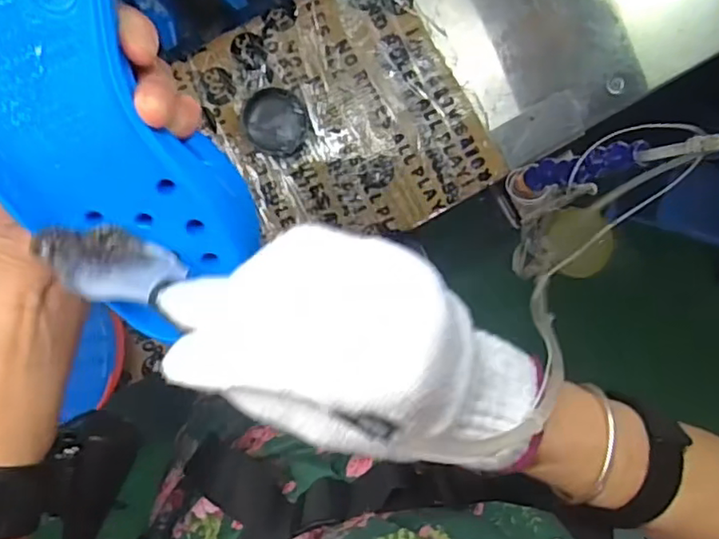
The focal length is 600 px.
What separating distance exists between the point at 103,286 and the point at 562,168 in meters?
0.40

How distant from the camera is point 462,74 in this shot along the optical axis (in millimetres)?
580

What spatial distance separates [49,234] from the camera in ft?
0.85

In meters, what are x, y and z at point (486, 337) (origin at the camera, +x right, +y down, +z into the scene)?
(0.061, 0.032, 0.280)

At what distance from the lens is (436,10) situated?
57.3cm

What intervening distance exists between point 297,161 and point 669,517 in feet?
1.40

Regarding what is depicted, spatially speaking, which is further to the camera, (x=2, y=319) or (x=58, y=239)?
(x=2, y=319)

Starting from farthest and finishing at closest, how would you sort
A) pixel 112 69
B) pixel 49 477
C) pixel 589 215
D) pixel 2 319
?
pixel 589 215 > pixel 49 477 > pixel 2 319 > pixel 112 69

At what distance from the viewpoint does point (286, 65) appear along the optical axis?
572 millimetres

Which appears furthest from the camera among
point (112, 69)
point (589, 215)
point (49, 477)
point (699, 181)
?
point (699, 181)

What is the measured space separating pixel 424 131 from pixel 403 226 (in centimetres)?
9.5

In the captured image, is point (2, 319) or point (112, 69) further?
point (2, 319)

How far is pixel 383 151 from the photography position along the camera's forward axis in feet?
1.91

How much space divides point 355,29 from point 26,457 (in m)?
0.44

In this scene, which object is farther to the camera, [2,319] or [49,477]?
[49,477]

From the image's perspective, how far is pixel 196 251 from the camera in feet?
0.92

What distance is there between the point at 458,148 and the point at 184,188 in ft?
1.23

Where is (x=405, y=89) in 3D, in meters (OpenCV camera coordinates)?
(0.045, -0.174, 0.578)

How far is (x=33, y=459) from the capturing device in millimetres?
314

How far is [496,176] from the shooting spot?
23.12 inches

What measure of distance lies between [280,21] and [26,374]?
0.40 metres

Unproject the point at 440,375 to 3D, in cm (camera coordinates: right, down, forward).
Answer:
(3.0, 3.8, 21.5)

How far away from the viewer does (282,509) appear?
346 millimetres
